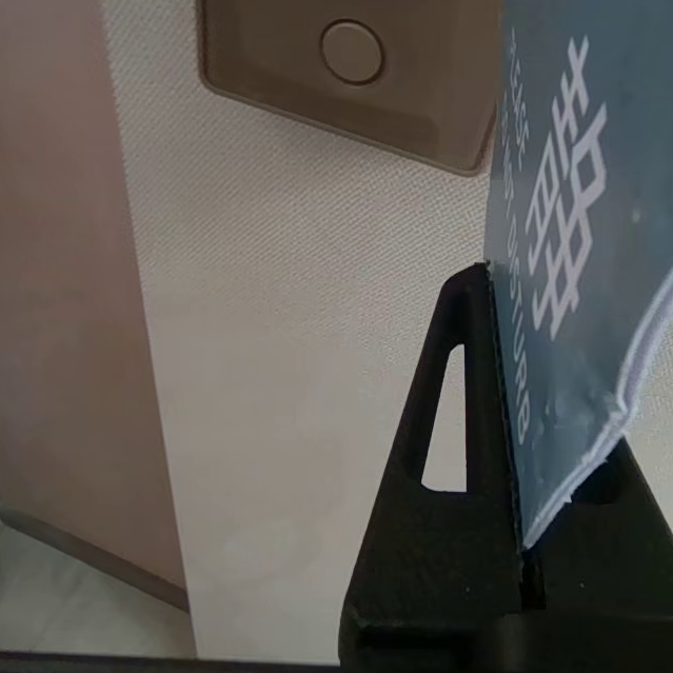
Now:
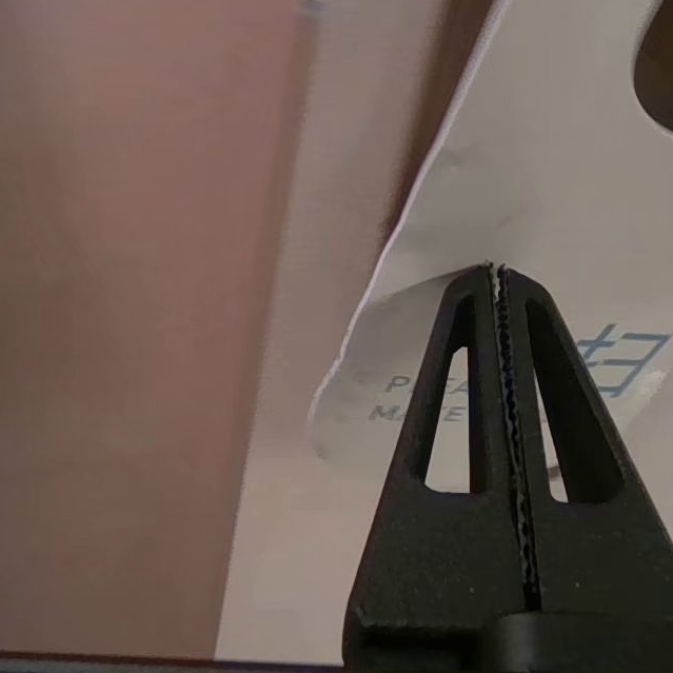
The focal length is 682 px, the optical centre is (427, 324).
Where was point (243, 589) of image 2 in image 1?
[170, 336]
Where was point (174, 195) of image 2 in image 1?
out of view
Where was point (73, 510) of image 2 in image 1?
[19, 276]
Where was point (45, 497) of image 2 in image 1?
out of view
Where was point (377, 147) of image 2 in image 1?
out of view
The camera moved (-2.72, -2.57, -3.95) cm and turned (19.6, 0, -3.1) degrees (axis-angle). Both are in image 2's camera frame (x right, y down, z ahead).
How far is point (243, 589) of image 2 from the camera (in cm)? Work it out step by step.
Same point in image 1: (170, 336)
Lens distortion: small
Without the rotation = (170, 336) rotated by (-19.6, 0, 3.1) degrees = (147, 565)
Shift in x = 147 - 243 = -96 px
Pixels from centre = 147 - 427 = -280 px
Depth = (focal length · move right - pixels from centre · move ahead) / shift = (682 · (-2.72) - (-280) · (-3.95)) / (-96) = (-1855.04 - 1106) / (-96) = -2961.04 / (-96) = 30.8 cm
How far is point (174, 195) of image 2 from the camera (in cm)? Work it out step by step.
Same point in image 1: out of view, so can't triangulate
Depth by eye ≈ 36.0 cm
